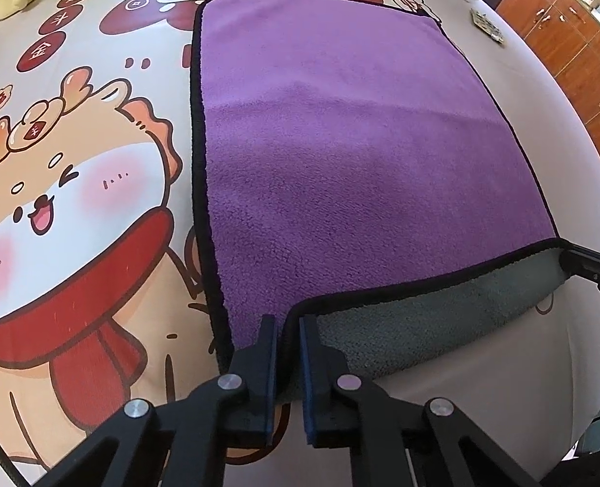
please estimate depth for the spot at (111, 215)
a: 2.4 inches
b: 5.2 inches
c: 1.1 inches
Answer: b
How far back is the spot at (421, 31) relative to the spot at (434, 122), as seen by the camera?
a: 2.3 inches
b: 4.9 inches
c: 3.3 inches
d: 7.1 inches
Answer: a
please estimate depth for the spot at (275, 212)
a: 5.8 inches
b: 2.9 inches
Answer: a
